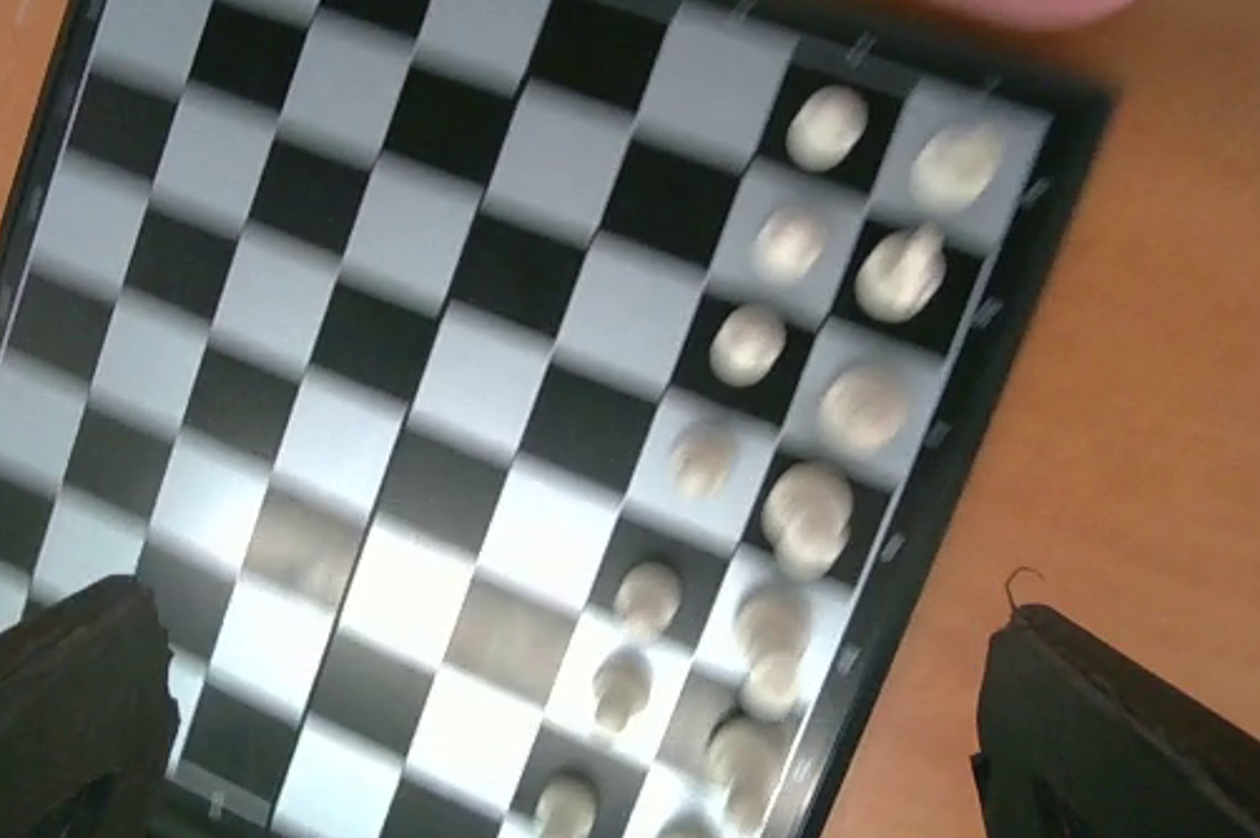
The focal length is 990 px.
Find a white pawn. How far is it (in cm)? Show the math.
Pixel: (902, 274)
Endpoints: (866, 311), (941, 237)
Span in pixels = sqrt((941 - 866)**2 + (311 - 237)**2) = 105 px
Real span ~ 2.6 cm
Depth = focal length * real span / span in pixels = 990 * 2.6 / 105 = 24.5 cm
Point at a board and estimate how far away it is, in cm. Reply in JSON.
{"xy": [405, 174], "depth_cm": 27.1}
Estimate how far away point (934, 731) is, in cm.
26.5
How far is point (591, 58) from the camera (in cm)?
26.0
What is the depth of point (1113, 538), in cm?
25.5
